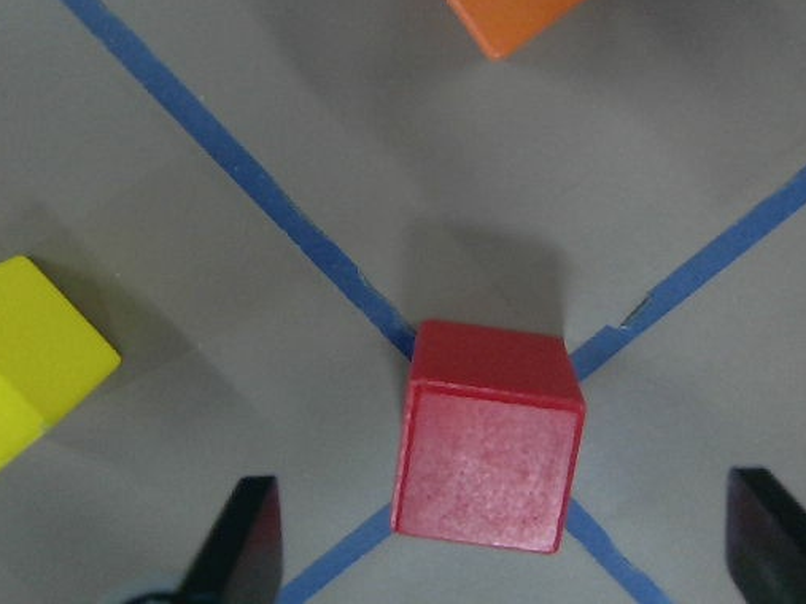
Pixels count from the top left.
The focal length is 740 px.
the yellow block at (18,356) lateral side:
Left
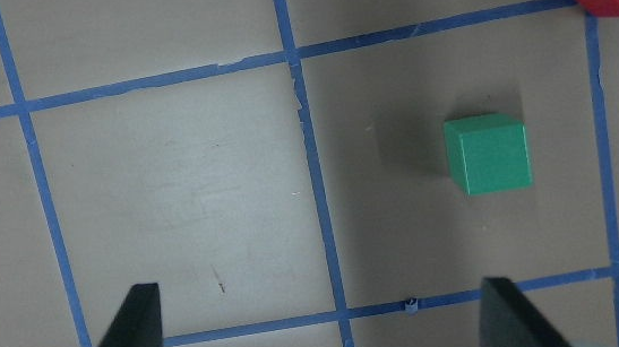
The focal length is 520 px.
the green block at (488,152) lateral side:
Right
